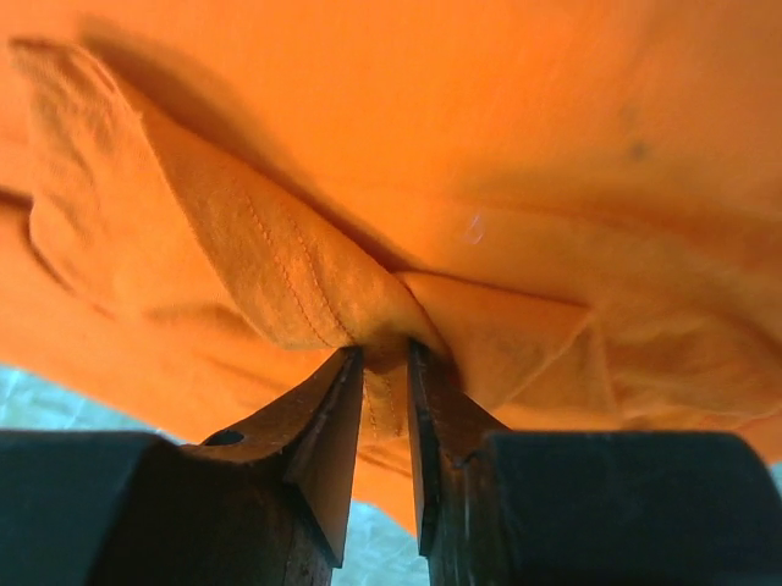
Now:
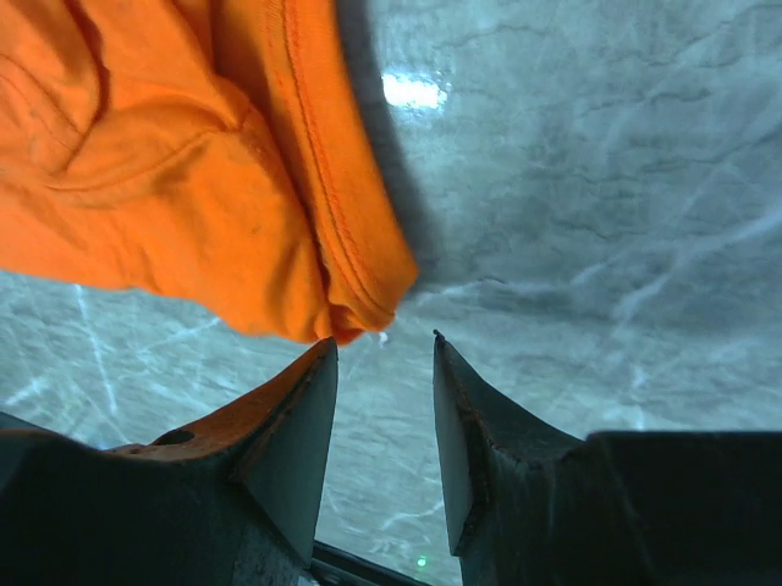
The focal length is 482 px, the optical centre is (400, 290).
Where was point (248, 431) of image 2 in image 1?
on the gripper
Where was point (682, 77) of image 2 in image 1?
out of view
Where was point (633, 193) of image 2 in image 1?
out of view
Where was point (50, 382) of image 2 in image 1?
hidden
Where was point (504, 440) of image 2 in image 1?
on the gripper
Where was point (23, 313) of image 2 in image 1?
[51, 407]
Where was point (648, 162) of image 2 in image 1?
out of view
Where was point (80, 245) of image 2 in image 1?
hidden
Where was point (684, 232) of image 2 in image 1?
out of view
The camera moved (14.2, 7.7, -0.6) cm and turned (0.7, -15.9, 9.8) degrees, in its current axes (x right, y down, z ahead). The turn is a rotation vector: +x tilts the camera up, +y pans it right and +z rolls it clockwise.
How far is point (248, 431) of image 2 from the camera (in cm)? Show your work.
Same point in image 1: it moves with the camera, so can't triangulate
Depth ≈ 7.8 cm
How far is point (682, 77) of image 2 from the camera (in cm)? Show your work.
Same point in image 1: out of view, so can't triangulate
Depth ≈ 9.8 cm
